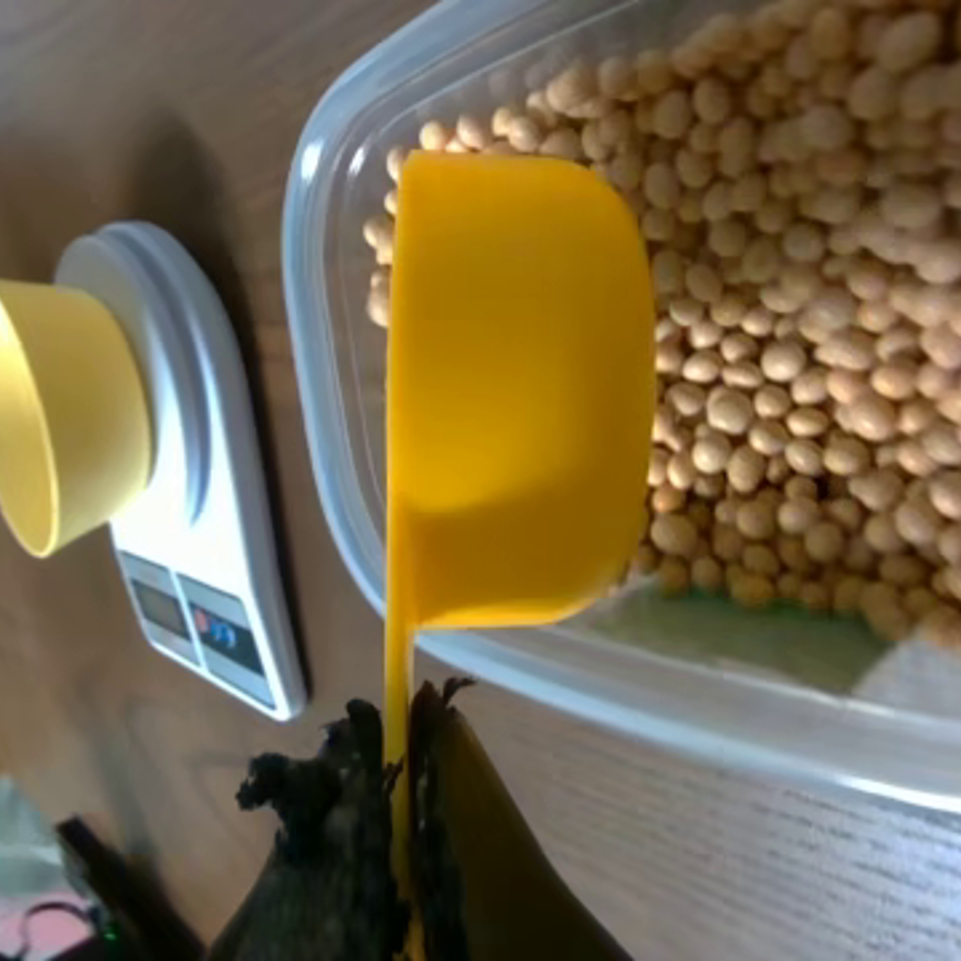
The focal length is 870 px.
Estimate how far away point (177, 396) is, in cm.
33.7
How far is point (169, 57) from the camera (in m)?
0.357
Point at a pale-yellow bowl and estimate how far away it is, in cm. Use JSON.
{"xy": [57, 409], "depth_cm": 32.0}
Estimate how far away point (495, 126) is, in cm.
15.8
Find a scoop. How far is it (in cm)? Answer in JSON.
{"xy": [521, 329], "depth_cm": 9.6}
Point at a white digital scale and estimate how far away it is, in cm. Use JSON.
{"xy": [196, 535], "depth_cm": 38.3}
